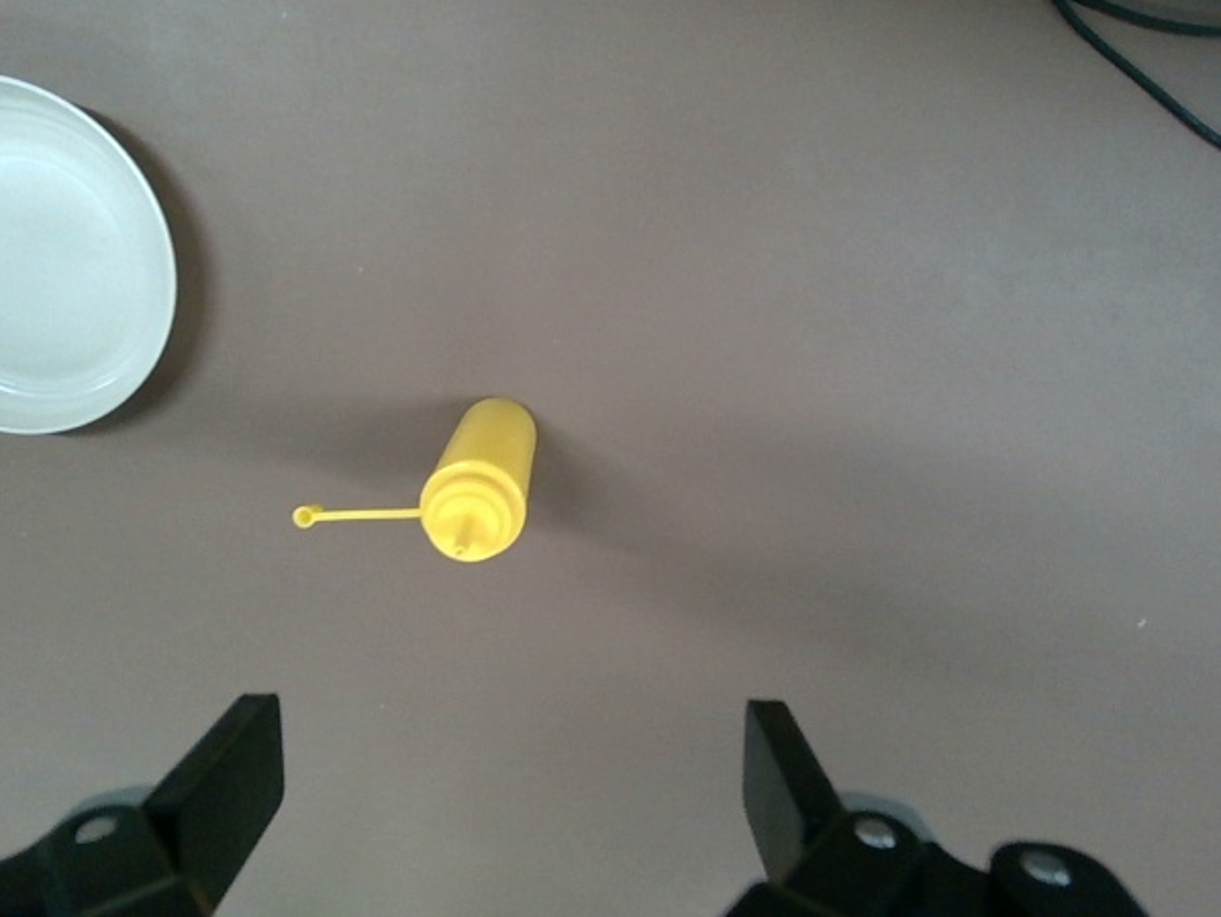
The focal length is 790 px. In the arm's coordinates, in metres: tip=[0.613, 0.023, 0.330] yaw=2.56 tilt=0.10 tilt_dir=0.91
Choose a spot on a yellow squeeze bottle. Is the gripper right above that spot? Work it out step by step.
Yellow squeeze bottle: pixel (480, 476)
Going straight down, the gripper lands at: (554, 410)
Offset right in the image ≈ -0.029 m
Offset up in the image ≈ -0.003 m
Image right, in the arm's axes = (cos(yaw), sin(yaw)) = (cos(2.56), sin(2.56)) = (-0.836, 0.549)
Image up, in the arm's axes = (-sin(yaw), cos(yaw)) = (-0.549, -0.836)
Move = offset right × image right + offset up × image up = -0.029 × (-0.836, 0.549) + (-0.003) × (-0.549, -0.836) = (0.026, -0.013) m
Target = tip + move = (0.613, 0.023) + (0.026, -0.013) = (0.639, 0.010) m
Distance to move = √(0.026² + (-0.013)²) = 0.029 m
Lined up (within 0.02 m)? 0.029 ≥ 0.02, so no
